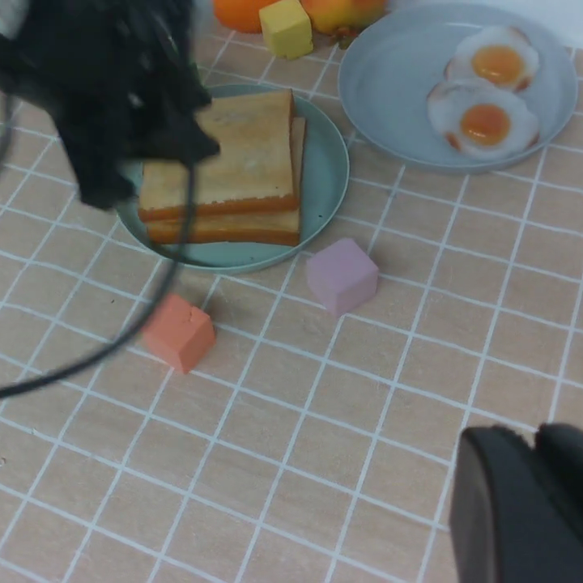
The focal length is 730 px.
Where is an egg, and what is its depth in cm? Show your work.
Position in the image: (482, 118)
Opposite edges: (427, 96), (533, 144)
Apparent size = √((533 − 427)² + (144 − 96)²) = 116 px
Physical size ≈ 9.1 cm
Depth = focal length × physical size / apparent size = 730 × 9.1 / 116 = 57.3 cm
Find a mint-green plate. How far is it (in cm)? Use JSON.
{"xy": [223, 257], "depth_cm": 55.3}
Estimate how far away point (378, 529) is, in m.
0.441
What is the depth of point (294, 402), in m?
0.489
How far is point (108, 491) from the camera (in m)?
0.472
